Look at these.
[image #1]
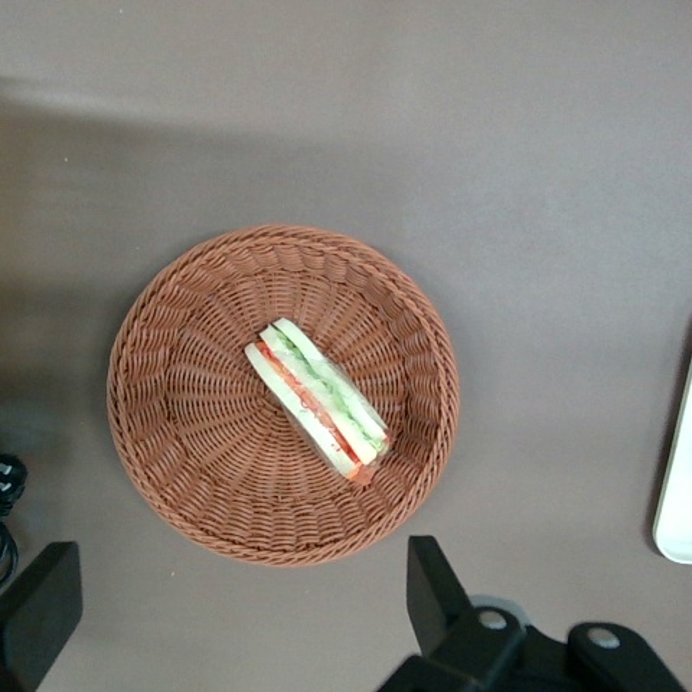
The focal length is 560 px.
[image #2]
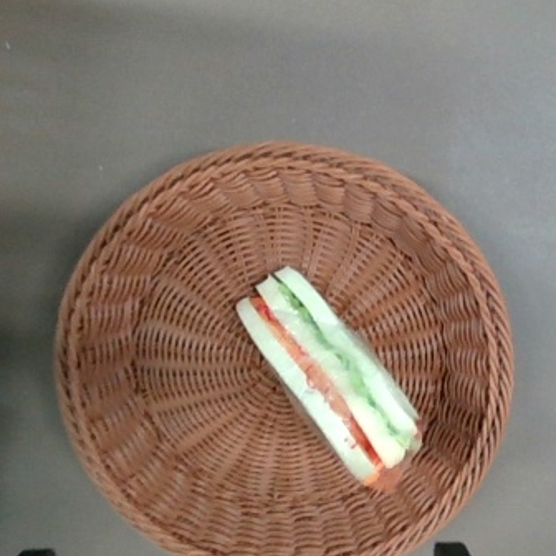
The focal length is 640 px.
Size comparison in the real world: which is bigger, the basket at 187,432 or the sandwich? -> The basket
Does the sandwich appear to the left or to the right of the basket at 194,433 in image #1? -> Right
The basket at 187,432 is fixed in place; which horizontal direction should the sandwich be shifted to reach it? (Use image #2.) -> Left
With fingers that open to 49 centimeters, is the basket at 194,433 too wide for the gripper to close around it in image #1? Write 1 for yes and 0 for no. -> 0
